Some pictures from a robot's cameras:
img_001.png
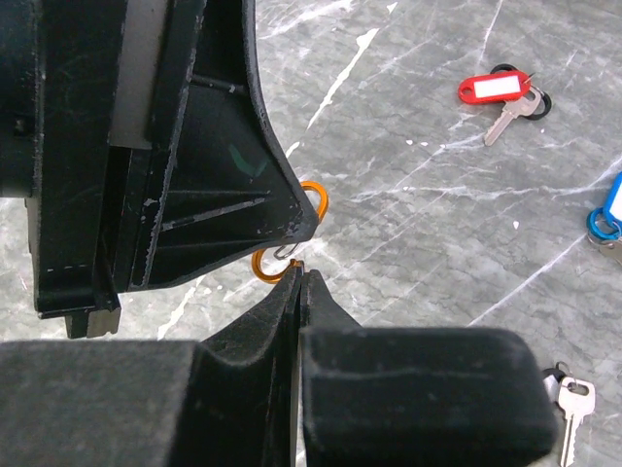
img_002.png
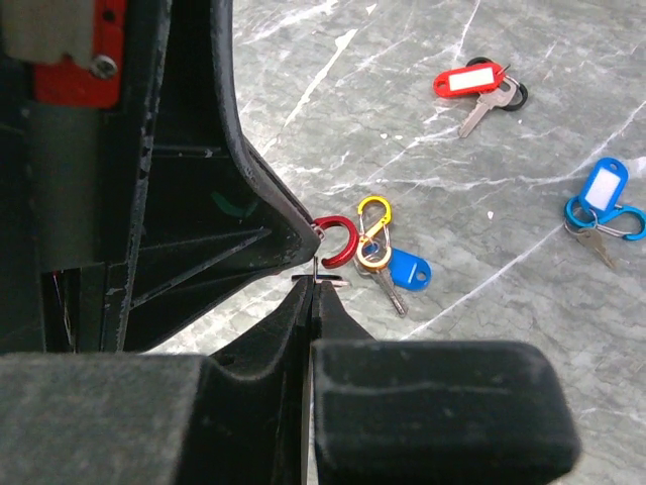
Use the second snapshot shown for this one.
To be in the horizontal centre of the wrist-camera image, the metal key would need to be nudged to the left.
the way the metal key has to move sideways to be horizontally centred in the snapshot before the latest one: left.
